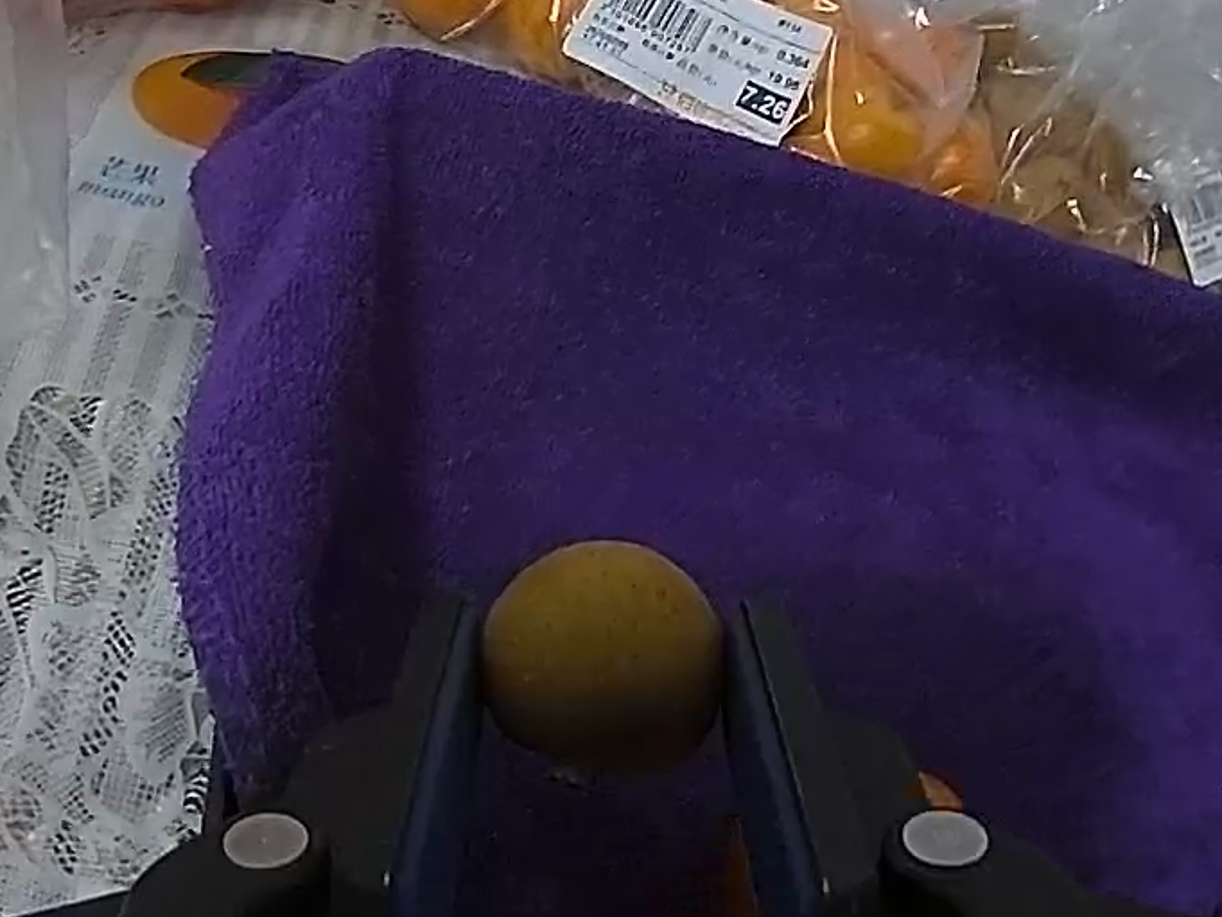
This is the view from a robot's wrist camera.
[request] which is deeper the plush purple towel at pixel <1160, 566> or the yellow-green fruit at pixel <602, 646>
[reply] The plush purple towel
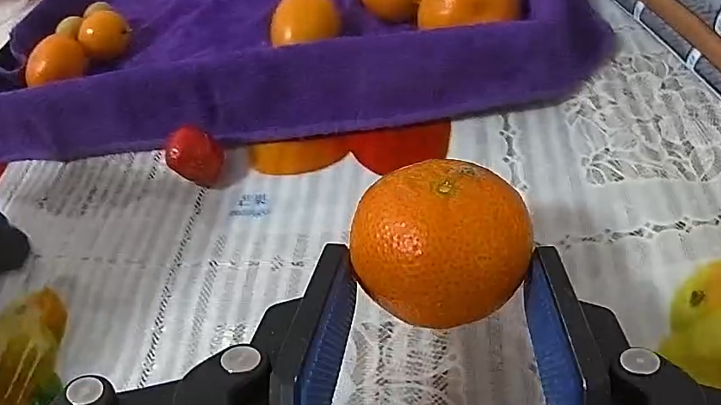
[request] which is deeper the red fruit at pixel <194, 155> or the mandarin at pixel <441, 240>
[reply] The red fruit
